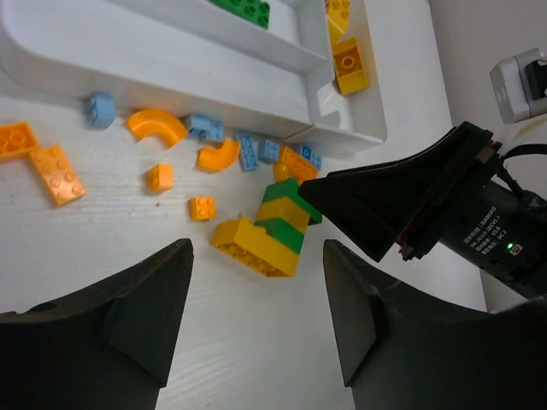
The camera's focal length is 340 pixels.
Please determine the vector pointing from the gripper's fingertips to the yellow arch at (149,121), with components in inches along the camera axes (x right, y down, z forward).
(-3.2, -3.0, 3.1)
